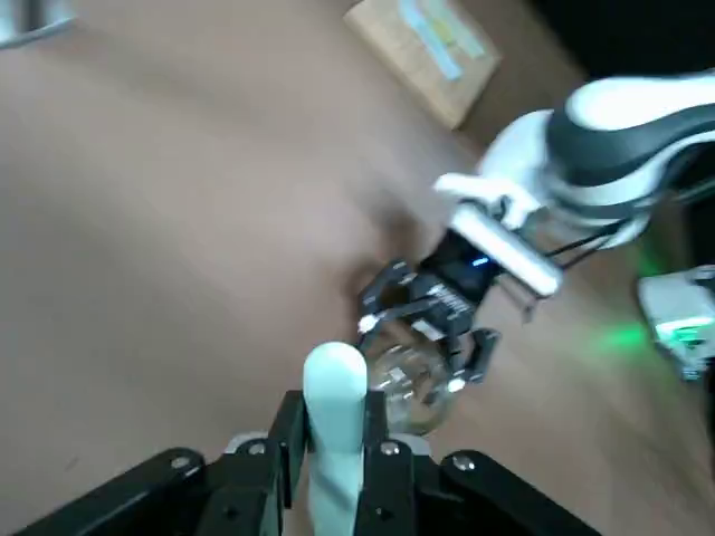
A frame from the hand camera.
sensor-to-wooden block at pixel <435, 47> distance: 71.5 centimetres
